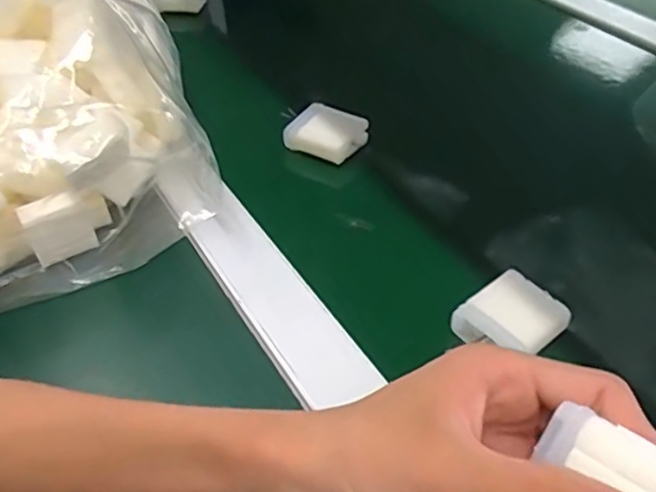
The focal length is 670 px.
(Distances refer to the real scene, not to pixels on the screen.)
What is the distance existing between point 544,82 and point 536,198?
1.052 feet

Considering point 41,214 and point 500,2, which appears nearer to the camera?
point 41,214

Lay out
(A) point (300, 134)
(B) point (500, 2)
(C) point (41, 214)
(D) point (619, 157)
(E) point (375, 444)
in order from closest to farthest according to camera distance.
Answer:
1. (E) point (375, 444)
2. (C) point (41, 214)
3. (A) point (300, 134)
4. (B) point (500, 2)
5. (D) point (619, 157)

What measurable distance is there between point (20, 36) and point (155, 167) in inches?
5.10

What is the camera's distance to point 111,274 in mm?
392

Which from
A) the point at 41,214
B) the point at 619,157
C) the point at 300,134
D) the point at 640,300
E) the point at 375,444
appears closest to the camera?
the point at 375,444

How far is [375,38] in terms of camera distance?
5.564 feet

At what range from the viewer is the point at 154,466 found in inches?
9.98

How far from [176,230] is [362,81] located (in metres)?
1.40

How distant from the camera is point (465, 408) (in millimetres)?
237

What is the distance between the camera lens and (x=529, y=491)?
0.661ft

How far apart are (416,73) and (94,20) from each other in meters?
1.33

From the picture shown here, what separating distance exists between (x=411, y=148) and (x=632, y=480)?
1.64 meters

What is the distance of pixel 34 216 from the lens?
378 mm

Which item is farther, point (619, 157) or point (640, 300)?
point (619, 157)

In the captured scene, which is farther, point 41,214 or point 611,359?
point 611,359

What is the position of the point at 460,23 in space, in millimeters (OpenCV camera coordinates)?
(313, -526, 1583)

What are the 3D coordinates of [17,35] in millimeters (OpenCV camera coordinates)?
(-199, -135, 429)

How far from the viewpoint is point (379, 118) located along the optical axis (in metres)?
1.76

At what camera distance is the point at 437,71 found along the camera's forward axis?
5.464 feet

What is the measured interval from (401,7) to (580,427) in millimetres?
1539

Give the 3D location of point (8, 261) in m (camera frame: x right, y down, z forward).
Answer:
(-0.180, 0.009, 0.377)

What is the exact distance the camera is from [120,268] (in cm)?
39.3
